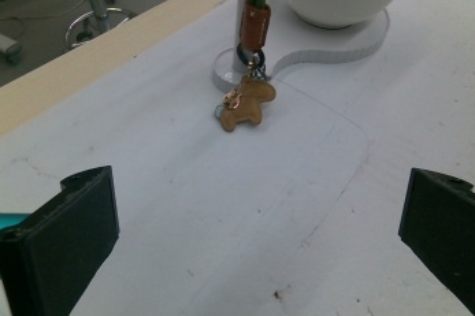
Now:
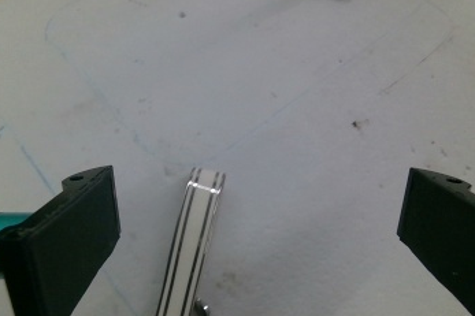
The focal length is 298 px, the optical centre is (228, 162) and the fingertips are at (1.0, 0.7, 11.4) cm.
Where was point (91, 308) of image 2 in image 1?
out of view
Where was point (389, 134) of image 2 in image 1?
[313, 300]
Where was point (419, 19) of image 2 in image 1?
[335, 140]
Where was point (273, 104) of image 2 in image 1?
[189, 287]
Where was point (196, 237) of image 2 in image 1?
out of view
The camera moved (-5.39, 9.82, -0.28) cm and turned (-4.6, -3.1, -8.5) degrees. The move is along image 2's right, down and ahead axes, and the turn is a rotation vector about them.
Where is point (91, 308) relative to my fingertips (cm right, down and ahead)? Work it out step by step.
In image 1: out of view, so can't triangulate
Depth ≈ 13.5 cm
Right of the camera = (x − centre x) × depth ÷ focal length = (91 − 228) × 13.5 ÷ 298 = -6.2 cm
Down from the camera = (y − centre y) × depth ÷ focal length = (308 − 162) × 13.5 ÷ 298 = 6.6 cm
From the fingertips = (right, down, depth) − fingertips = (-6.2, 6.6, 13.5) − (1.0, 0.7, 11.4) = (-7.2, 5.9, 2.1) cm
Between the fingers? no
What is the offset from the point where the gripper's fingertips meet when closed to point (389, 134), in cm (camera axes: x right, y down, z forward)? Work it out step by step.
In image 1: (313, 300)
Lens distortion: small
Corrected for the turn = (313, 300) rotated by (4.6, 3.1, 8.5) degrees = (308, 286)
Parallax in y = 286 − 134 = 152 px
Pixels from centre = 286 − 162 = 124 px
Depth = (focal length × move down − pixels from centre × move ahead) ÷ parallax = (298 × 9.82 − 124 × (-0.28)) ÷ 152 = (2926.36 − (-34.72)) ÷ 152 = 2961.08 ÷ 152 = 19.5 cm
Right of the camera = (x − centre x) × depth ÷ focal length = (389 − 228) × 19.5 ÷ 298 = 10.5 cm
Down from the camera = (y − centre y) × depth ÷ focal length = (134 − 162) × 19.5 ÷ 298 = -1.8 cm
From the fingertips = (right, down, depth) − fingertips = (10.5, -1.8, 19.5) − (1.0, 0.7, 11.4) = (9.5, -2.5, 8.1) cm
Between the fingers? no
